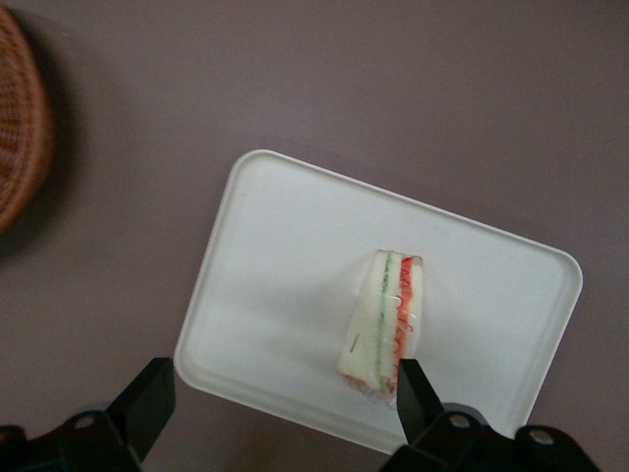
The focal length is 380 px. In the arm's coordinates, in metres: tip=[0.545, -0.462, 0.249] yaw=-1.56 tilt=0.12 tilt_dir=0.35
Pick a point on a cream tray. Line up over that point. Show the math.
Cream tray: pixel (276, 247)
Spot straight below the gripper: (313, 277)
Error right in the picture ≈ -0.039 m
Error up in the picture ≈ 0.032 m
Picture right, in the arm's axes = (cos(yaw), sin(yaw)) = (cos(-1.56), sin(-1.56)) = (0.011, -1.000)
Picture up, in the arm's axes = (-sin(yaw), cos(yaw)) = (1.000, 0.011)
Move = error right * picture right + error up * picture up = -0.039 * (0.011, -1.000) + 0.032 * (1.000, 0.011) = (0.032, 0.039) m
Goal = tip + move = (0.545, -0.462) + (0.032, 0.039) = (0.577, -0.423) m
Length of the move = sqrt(0.032^2 + 0.039^2) = 0.050 m
Already lined up (within 0.02 m)? 0.050 >= 0.02, so no
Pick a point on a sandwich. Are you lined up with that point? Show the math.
Sandwich: pixel (385, 323)
Spot straight below the gripper: (313, 277)
Error right in the picture ≈ 0.069 m
Error up in the picture ≈ -0.033 m
Picture right, in the arm's axes = (cos(yaw), sin(yaw)) = (cos(-1.56), sin(-1.56)) = (0.011, -1.000)
Picture up, in the arm's axes = (-sin(yaw), cos(yaw)) = (1.000, 0.011)
Move = error right * picture right + error up * picture up = 0.069 * (0.011, -1.000) + (-0.033) * (1.000, 0.011) = (-0.032, -0.069) m
Goal = tip + move = (0.545, -0.462) + (-0.032, -0.069) = (0.513, -0.531) m
Length of the move = sqrt((-0.032)^2 + (-0.069)^2) = 0.076 m
Lined up (within 0.02 m)? 0.076 >= 0.02, so no
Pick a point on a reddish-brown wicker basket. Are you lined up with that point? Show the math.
Reddish-brown wicker basket: pixel (20, 129)
Spot straight below the gripper: (313, 277)
Error right in the picture ≈ -0.294 m
Error up in the picture ≈ 0.155 m
Picture right, in the arm's axes = (cos(yaw), sin(yaw)) = (cos(-1.56), sin(-1.56)) = (0.011, -1.000)
Picture up, in the arm's axes = (-sin(yaw), cos(yaw)) = (1.000, 0.011)
Move = error right * picture right + error up * picture up = -0.294 * (0.011, -1.000) + 0.155 * (1.000, 0.011) = (0.152, 0.296) m
Goal = tip + move = (0.545, -0.462) + (0.152, 0.296) = (0.697, -0.166) m
Length of the move = sqrt(0.152^2 + 0.296^2) = 0.333 m
Lined up (within 0.02 m)? 0.333 >= 0.02, so no
